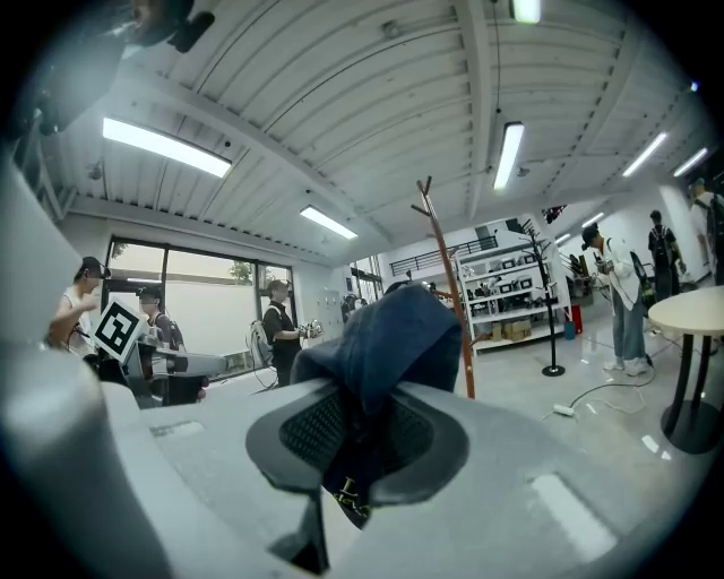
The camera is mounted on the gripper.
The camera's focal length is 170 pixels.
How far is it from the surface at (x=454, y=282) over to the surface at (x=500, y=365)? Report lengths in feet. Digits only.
8.1
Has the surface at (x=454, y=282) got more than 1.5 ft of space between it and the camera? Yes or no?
Yes.
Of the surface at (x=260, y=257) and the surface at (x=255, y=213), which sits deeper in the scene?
surface at (x=260, y=257)
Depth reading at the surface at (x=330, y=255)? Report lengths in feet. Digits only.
15.2
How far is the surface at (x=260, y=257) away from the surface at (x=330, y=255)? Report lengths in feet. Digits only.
6.3
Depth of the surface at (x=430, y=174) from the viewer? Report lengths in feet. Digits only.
6.9
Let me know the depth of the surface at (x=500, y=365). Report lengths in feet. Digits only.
6.7
